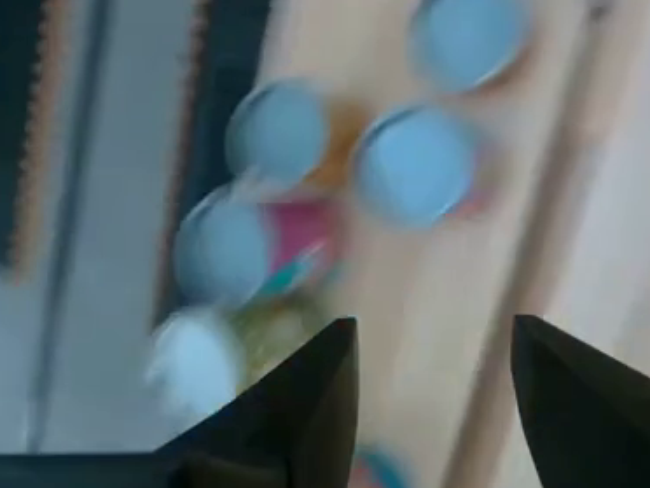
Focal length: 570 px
Guess how far the spot at column 437, row 340 is from the lens. Give it in centimeters.
=> 35.4
Guess how far the spot at column 255, row 355 is from the lens. Give it in centimeters.
=> 32.4
Guess how far the spot at column 0, row 196 is from the lens. Give it in centimeters.
=> 216.5
Guess how far the spot at column 491, row 142 is from the lens. Give it in centimeters.
=> 33.0
Guess how far the spot at column 526, row 60 is from the lens. Give it in centimeters.
=> 31.7
Guess how far the spot at column 612, row 175 is from the lens. Give it in centimeters.
=> 33.6
what depth is the spot at column 147, row 13 at
Give it in centimeters.
=> 173.6
Between the spot at column 526, row 60 and the spot at column 255, row 355, how far is it in centimeters?
=> 23.0
